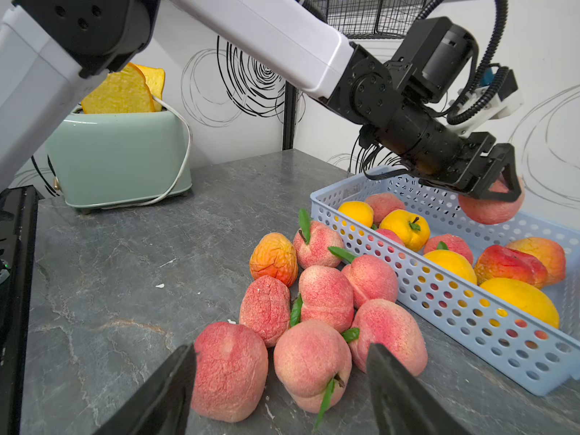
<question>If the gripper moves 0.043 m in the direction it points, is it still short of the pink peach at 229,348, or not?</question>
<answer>yes</answer>
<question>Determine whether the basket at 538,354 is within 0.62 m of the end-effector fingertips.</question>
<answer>yes</answer>
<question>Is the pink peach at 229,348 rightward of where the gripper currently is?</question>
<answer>no</answer>
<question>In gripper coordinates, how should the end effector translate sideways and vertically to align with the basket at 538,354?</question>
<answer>0.245 m right, 0.126 m down</answer>
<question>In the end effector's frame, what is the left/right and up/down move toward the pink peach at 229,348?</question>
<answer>0.044 m left, 0.094 m down</answer>
